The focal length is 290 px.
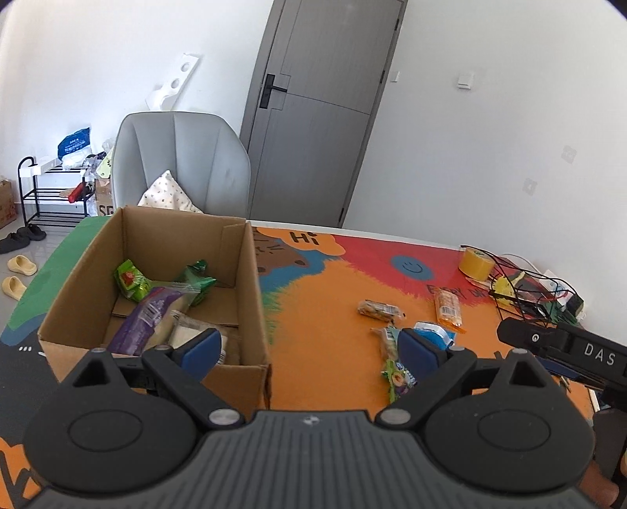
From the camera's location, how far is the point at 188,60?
1333 millimetres

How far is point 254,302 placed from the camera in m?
0.216

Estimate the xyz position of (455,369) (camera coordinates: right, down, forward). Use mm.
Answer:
(45, 33, 78)

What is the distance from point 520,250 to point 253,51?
5.827 feet

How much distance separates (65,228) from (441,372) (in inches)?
88.56

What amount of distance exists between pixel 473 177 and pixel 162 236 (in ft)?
3.869

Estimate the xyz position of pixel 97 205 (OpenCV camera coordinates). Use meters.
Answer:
(-1.276, -0.343, 1.390)

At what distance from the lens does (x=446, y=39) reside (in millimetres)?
1095

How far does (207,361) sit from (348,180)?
2.112 m

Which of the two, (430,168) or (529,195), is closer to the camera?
(529,195)

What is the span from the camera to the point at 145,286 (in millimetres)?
281

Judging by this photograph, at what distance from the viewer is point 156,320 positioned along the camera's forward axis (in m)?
0.235

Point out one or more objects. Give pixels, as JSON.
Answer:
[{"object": "box", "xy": [250, 298]}]

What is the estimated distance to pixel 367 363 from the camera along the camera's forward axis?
316 mm

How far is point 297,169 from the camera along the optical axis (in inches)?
76.99

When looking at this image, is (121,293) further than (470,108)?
No

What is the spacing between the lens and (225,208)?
0.937 metres

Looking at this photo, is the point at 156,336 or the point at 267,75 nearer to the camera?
the point at 156,336
